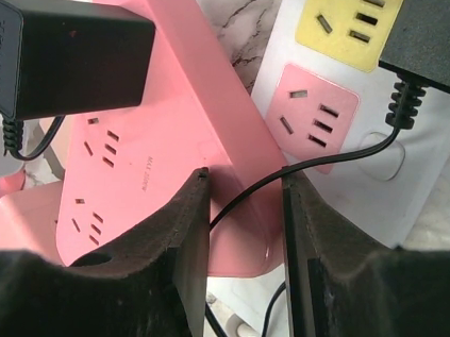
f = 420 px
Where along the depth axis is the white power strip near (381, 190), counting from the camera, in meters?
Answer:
0.178 m from the camera.
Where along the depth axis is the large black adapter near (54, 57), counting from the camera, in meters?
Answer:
0.125 m from the camera.
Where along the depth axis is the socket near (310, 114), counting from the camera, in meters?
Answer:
0.156 m from the camera.
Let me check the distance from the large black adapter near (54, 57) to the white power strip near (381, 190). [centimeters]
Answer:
Just about 13.3 cm.
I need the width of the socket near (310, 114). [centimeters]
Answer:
I'd put it at 3.2 cm.
